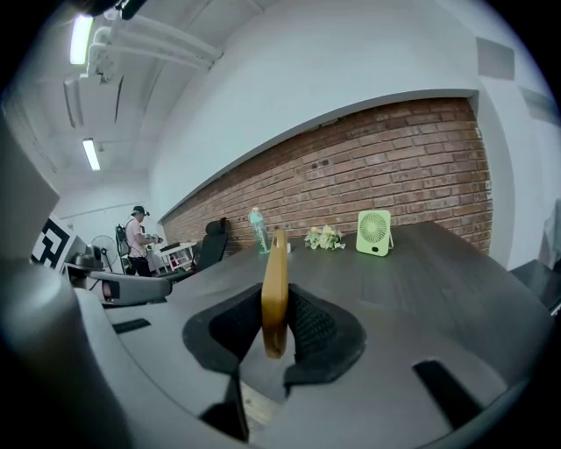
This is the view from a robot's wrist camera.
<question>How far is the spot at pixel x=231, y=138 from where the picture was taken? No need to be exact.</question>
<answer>36 inches</answer>
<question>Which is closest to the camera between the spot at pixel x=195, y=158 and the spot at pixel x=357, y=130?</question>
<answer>the spot at pixel x=357, y=130</answer>
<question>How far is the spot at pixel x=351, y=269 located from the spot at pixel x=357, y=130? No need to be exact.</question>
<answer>30 inches</answer>
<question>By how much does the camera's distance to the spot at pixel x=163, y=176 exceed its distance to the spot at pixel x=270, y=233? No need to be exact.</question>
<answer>37 inches</answer>
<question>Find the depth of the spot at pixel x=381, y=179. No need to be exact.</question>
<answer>24 inches</answer>
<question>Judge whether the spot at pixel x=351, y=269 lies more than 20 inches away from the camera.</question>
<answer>no</answer>
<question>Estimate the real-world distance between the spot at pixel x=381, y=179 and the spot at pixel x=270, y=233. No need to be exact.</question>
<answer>34 inches</answer>
